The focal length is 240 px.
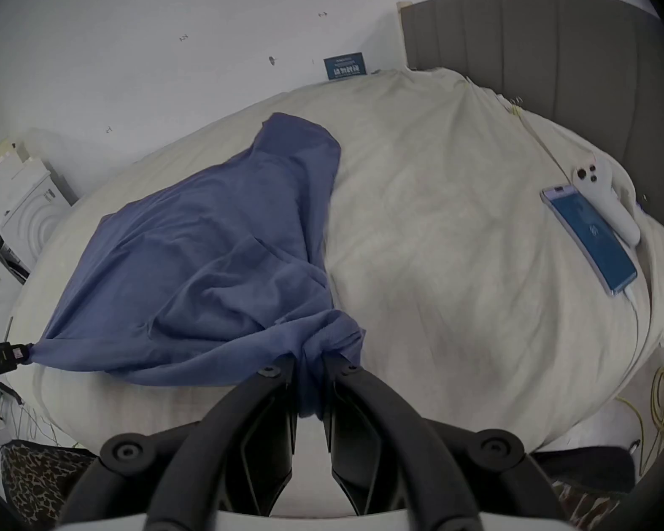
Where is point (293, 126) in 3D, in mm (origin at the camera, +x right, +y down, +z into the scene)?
(-64, -240, 364)

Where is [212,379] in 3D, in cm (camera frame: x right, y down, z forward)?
(-8.5, 8.5, 14.8)

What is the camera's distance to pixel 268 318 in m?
0.172

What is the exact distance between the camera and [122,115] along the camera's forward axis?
0.753 meters

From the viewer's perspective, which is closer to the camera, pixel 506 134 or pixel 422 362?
pixel 422 362

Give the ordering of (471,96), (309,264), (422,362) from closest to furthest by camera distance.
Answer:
(422,362) < (309,264) < (471,96)

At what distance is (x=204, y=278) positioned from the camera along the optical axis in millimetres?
198

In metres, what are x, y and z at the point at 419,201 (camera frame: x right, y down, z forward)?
(0.096, -0.069, 0.245)

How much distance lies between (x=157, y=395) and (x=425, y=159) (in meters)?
0.416

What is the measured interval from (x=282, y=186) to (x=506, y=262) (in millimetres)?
266

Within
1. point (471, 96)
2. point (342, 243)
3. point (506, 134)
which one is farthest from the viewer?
point (471, 96)

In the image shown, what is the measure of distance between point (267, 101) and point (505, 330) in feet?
3.629

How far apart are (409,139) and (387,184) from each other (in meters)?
0.117

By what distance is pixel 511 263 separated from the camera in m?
0.177

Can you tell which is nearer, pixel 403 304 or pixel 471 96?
pixel 403 304

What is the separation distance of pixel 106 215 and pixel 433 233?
29.85 inches

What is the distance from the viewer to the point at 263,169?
327 millimetres

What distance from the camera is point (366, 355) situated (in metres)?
0.167

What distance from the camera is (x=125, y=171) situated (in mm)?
832

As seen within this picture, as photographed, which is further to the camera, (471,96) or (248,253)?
(471,96)

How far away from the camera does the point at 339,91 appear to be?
23.96 inches

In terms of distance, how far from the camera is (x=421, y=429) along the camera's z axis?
0.055 meters

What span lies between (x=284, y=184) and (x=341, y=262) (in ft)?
0.469
